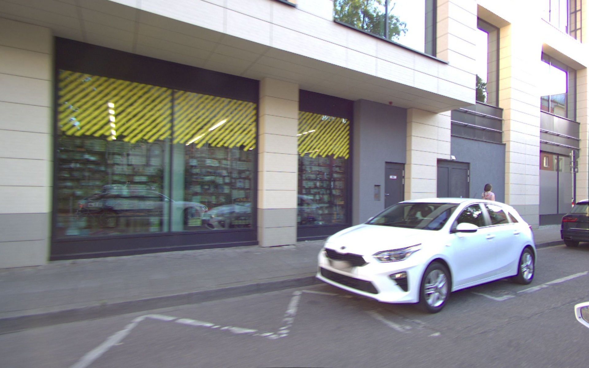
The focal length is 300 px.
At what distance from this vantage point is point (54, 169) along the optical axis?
5314mm

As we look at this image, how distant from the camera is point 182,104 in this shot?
651 centimetres

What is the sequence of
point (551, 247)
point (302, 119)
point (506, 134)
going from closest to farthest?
point (302, 119)
point (551, 247)
point (506, 134)

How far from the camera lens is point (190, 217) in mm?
12980

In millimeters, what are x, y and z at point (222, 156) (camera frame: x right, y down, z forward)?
(-9468, -3651, 38626)

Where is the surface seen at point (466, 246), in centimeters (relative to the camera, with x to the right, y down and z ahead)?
(241, 81, 428)

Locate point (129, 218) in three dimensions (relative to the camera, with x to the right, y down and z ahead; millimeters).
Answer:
(-6450, 1211, 11683)

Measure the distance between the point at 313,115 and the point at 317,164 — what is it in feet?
135

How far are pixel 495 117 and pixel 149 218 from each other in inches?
580

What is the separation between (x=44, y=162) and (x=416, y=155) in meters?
9.22

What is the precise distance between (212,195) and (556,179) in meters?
19.4

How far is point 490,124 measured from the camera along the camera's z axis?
12684mm

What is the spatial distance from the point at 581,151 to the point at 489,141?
917 cm

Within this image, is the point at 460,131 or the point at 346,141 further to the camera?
the point at 460,131

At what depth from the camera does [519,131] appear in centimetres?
1309

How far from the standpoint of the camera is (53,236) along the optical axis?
5.33 meters

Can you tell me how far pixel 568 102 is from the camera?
1731 cm

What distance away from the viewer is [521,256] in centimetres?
529

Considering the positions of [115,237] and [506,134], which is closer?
[115,237]

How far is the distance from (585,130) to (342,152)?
17066mm

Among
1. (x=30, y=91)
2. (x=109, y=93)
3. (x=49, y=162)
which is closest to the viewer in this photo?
(x=30, y=91)

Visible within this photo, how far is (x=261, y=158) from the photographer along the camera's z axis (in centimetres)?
707

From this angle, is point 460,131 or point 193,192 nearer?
point 460,131
